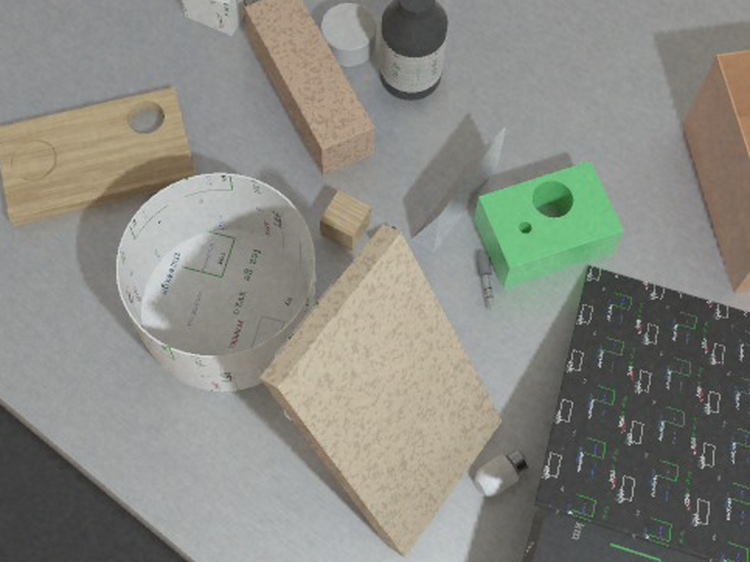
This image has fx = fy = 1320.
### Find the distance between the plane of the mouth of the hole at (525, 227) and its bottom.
1.3 cm.

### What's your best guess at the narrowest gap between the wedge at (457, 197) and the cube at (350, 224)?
3.8 cm.

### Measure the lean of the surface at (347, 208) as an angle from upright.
90 deg.

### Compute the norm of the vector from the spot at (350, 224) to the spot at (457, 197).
9.2 cm.

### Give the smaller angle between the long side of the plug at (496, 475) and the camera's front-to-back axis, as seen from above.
54 deg.

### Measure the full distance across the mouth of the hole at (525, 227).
1.1 cm.

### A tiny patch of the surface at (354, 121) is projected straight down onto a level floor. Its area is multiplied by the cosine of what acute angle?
0 deg.

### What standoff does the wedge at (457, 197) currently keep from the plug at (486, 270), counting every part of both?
3.1 cm.

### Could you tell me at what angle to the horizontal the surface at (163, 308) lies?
0 deg.

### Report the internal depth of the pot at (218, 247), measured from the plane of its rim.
9.8 cm.

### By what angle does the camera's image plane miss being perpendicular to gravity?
21 deg.

